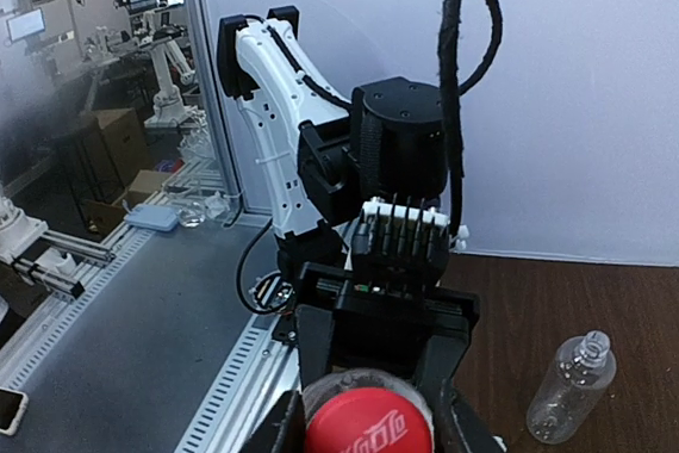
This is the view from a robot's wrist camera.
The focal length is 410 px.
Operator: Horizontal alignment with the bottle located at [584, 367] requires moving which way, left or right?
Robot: Right
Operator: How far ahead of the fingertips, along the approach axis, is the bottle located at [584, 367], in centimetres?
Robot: Roughly 16.8 centimetres
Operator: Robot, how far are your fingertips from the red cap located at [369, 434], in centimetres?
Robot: Roughly 1.8 centimetres
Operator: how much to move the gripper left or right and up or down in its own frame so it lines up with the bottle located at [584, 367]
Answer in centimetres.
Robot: Right by 21.0 centimetres and down by 19.6 centimetres
